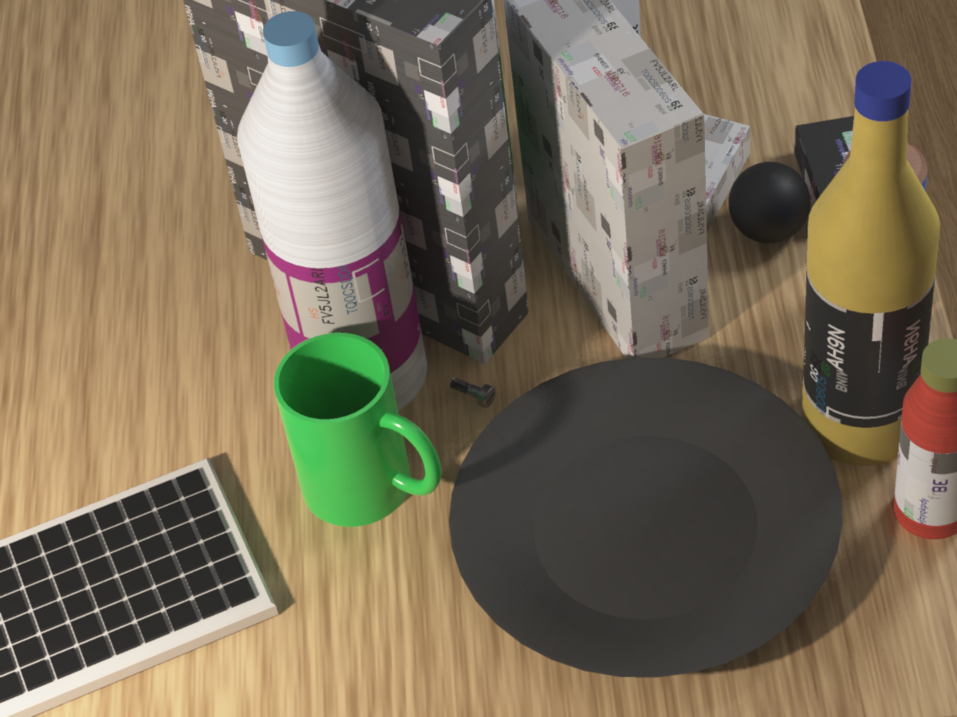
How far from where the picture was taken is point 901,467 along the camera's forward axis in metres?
1.306

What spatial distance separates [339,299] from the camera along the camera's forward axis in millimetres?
1342

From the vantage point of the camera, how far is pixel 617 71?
4.349 feet

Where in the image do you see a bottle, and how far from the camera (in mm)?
[329,203], 1278 mm

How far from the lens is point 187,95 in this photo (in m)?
1.660

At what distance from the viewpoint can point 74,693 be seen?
131.5cm

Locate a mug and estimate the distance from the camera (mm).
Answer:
(355, 447), 1322 mm

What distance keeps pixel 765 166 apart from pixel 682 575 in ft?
1.024

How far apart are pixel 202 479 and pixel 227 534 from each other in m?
0.050

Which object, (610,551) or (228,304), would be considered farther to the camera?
(228,304)

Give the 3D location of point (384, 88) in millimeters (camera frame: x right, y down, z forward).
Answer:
(-57, -164, 1299)

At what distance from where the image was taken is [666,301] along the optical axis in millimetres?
1406

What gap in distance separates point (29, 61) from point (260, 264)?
30.8 centimetres

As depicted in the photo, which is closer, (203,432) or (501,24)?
(203,432)

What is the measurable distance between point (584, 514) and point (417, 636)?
13.4 cm

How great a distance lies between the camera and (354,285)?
4.383 feet

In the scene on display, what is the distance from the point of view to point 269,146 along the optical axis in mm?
1259

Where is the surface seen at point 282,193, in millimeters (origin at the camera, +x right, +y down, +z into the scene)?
(-116, -98, 1274)

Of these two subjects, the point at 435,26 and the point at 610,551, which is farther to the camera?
the point at 610,551
